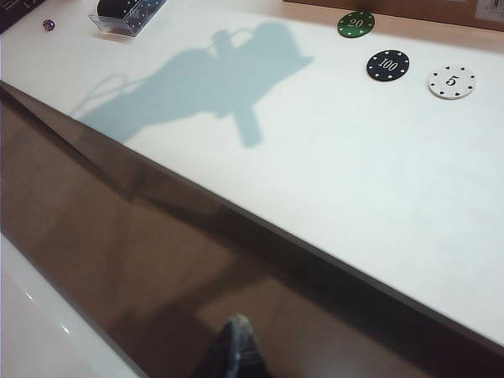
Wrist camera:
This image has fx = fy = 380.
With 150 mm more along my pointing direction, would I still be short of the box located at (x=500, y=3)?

yep

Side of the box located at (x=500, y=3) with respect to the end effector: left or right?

right

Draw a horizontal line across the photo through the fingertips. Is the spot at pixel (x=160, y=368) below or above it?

below

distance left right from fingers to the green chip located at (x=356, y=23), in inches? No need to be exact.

right: 4 in

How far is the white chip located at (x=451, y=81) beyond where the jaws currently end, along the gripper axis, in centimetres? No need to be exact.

27 cm

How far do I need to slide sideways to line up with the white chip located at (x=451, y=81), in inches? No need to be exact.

right: 6 in

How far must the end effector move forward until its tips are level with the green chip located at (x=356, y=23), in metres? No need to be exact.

0.37 m

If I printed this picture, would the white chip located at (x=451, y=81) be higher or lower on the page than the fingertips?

higher

